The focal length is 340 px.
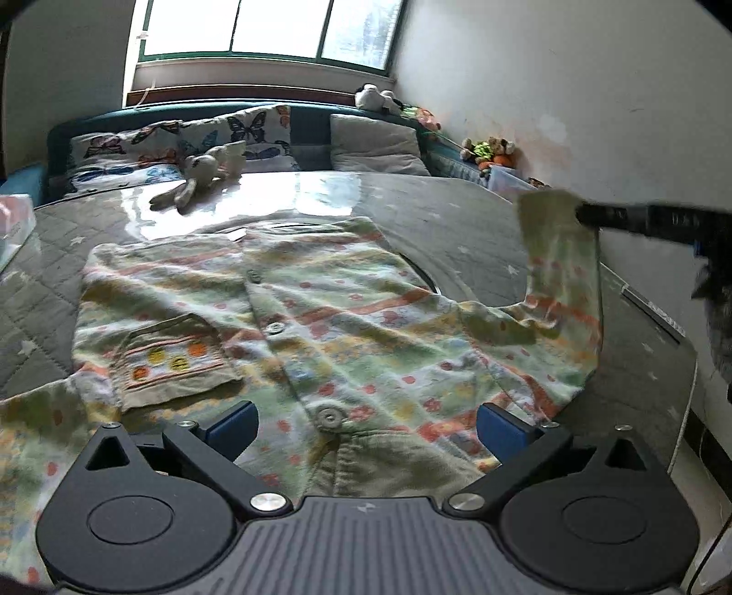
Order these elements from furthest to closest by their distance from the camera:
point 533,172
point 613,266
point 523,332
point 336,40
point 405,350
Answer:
point 336,40
point 533,172
point 613,266
point 523,332
point 405,350

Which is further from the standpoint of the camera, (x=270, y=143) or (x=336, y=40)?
(x=336, y=40)

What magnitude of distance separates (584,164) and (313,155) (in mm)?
1482

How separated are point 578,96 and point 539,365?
6.054 feet

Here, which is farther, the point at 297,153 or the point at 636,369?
the point at 297,153

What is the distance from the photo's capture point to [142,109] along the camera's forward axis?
114.1 centimetres

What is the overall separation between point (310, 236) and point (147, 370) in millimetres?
234

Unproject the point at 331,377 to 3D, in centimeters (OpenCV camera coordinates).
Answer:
(-2.3, 3.4, 20.3)

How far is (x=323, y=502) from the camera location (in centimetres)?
6.1

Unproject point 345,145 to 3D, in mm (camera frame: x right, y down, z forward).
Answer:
(-137, -996, 1742)

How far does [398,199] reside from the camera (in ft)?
1.782

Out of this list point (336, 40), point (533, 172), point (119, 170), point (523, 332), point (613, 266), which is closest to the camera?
point (523, 332)

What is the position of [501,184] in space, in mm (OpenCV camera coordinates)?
(679, -702, 1549)

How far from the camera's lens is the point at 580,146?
135.4cm

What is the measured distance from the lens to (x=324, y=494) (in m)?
0.148

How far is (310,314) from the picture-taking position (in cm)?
26.3

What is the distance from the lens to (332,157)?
1765 mm

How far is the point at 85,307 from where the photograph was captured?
0.198m

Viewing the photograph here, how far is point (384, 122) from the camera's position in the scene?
178.2 centimetres

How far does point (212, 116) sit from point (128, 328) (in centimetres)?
167.1

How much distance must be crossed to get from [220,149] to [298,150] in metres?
1.371

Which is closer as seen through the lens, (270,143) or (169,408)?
(169,408)

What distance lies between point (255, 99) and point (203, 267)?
1904mm
